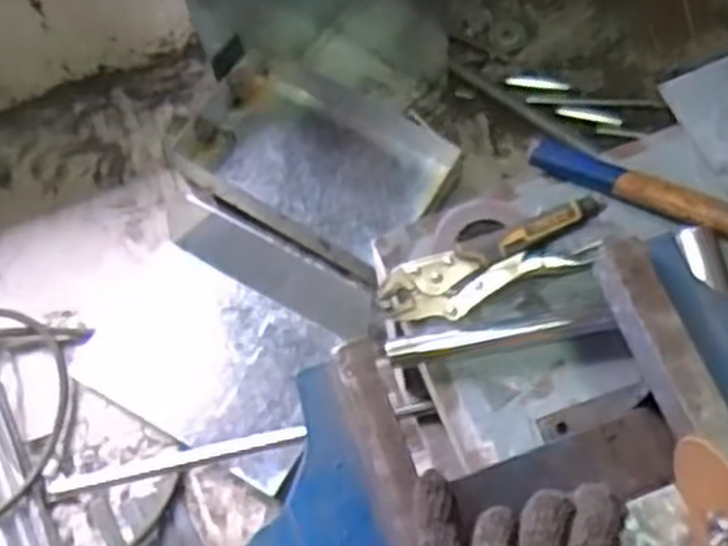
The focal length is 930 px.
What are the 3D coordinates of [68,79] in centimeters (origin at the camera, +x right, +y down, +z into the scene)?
(-47.9, -31.3, 150.0)

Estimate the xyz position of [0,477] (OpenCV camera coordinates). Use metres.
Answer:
(-0.514, 0.289, 1.308)

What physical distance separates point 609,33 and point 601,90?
0.135m

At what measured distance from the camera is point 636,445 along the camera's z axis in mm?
610

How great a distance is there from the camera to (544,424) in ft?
2.555

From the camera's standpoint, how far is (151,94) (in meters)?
1.529

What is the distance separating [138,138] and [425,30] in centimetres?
51.4

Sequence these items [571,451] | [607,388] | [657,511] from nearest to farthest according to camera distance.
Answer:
[657,511] < [571,451] < [607,388]

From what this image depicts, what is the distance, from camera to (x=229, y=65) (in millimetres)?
1374

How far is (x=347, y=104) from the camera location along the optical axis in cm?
138.5

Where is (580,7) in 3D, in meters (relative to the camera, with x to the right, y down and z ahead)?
(0.355, -0.436, 1.521)

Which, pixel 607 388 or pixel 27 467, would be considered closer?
pixel 607 388

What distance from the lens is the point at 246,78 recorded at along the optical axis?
140.0cm

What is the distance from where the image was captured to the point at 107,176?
148.9cm

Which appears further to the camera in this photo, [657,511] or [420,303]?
[420,303]

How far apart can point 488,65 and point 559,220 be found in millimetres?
794

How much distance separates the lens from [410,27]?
1.580 metres

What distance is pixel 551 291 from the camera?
81.2 centimetres

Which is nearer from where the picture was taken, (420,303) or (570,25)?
(420,303)

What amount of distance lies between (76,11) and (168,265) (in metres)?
0.408

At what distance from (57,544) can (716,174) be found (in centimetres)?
97.8

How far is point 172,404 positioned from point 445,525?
926 mm

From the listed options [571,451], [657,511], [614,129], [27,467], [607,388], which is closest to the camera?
[657,511]
